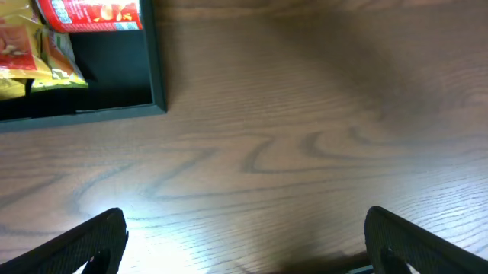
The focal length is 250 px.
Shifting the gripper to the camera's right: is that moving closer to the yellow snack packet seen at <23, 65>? no
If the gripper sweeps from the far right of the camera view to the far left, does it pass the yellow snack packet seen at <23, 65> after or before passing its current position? after
